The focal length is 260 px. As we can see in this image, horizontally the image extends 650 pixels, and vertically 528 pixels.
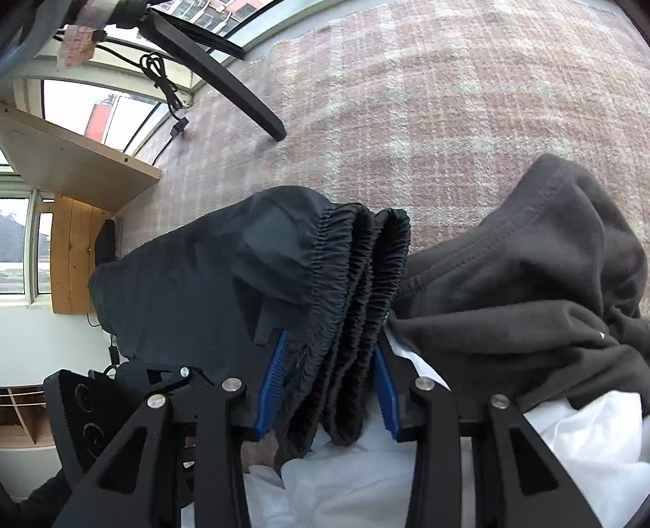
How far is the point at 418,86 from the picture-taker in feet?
0.51

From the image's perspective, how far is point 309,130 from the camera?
0.21 m

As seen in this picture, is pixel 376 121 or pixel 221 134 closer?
pixel 376 121

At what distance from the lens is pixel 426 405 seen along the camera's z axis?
0.06m

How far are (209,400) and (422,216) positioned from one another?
0.516 feet

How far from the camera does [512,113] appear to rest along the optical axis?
12.0cm

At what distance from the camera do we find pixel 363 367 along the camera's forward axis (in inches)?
3.99

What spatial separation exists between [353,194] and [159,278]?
0.910ft

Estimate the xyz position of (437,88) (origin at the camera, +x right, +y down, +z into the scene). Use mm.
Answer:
(84, -132, 148)

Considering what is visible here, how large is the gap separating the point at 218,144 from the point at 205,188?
0.189 feet

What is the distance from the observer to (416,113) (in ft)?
0.53

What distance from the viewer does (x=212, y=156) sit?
0.28 metres

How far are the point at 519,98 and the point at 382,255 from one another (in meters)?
0.16

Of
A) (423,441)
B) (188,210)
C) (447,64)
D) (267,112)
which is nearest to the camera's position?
(423,441)

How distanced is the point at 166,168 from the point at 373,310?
418mm

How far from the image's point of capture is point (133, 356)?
435 mm

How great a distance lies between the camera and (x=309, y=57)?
20.8 cm

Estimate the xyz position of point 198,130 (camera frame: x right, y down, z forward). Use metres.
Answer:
(-0.179, -0.190, 0.301)

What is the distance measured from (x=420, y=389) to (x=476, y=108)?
18.0 cm

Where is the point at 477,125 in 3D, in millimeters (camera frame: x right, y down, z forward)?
(104, -95, 136)

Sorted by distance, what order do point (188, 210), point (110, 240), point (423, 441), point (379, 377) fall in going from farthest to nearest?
1. point (110, 240)
2. point (188, 210)
3. point (379, 377)
4. point (423, 441)

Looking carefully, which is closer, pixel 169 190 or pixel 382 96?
pixel 382 96

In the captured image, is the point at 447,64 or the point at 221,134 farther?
the point at 221,134
